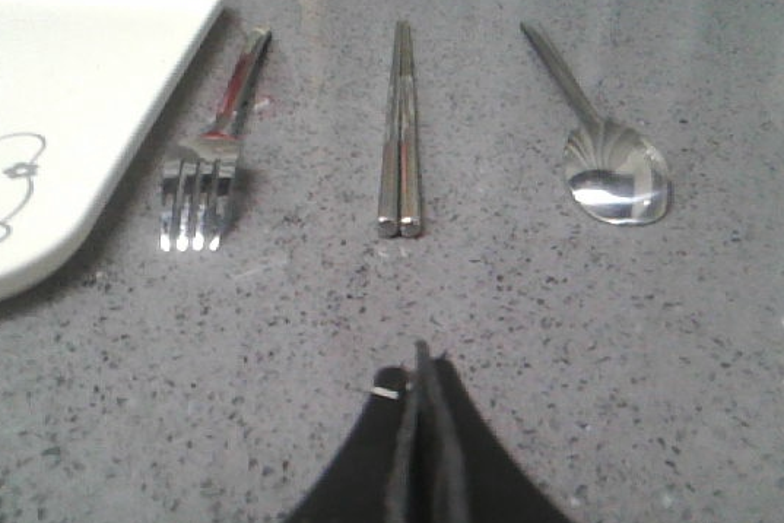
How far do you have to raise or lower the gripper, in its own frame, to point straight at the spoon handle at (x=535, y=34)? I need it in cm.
3.2 cm up
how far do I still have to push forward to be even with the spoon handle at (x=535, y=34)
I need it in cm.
roughly 27.8 cm
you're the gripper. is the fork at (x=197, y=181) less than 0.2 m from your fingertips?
yes
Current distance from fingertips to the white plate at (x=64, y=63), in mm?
roughly 289 mm
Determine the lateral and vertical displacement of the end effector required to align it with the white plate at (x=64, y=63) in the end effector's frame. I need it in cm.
16.1 cm left; 2.2 cm up
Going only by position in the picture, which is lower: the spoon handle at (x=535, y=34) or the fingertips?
the fingertips
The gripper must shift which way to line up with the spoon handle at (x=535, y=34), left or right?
right
